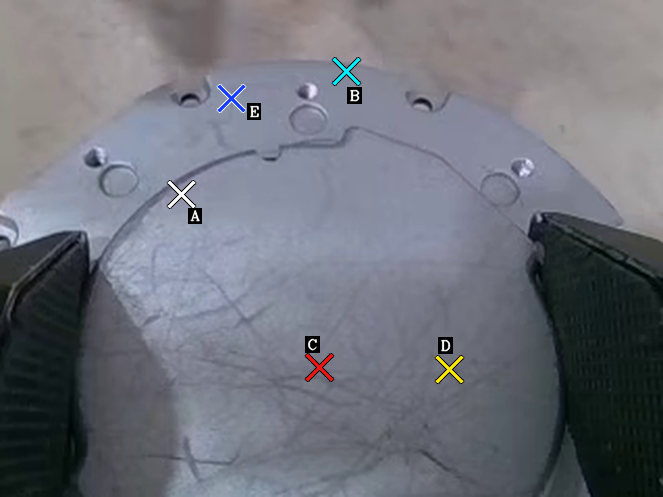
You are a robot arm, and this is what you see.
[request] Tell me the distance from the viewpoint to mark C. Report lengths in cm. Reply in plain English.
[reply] The depth of mark C is 9.6 centimetres.
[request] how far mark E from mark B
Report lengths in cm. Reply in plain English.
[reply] Straight-line distance, mark E to mark B: 1.7 centimetres.
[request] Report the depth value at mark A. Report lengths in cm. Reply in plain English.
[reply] The picture puts mark A at a depth of 10.4 centimetres.
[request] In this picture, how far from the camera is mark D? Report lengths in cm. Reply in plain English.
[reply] Looking through the camera, mark D is about 9.8 centimetres away.
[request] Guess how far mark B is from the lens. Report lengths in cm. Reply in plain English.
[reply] Seen from the camera, mark B lies at a depth of 11.7 centimetres.
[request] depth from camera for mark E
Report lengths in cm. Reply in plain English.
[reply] Mark E has a depth from the camera of 11.3 centimetres.
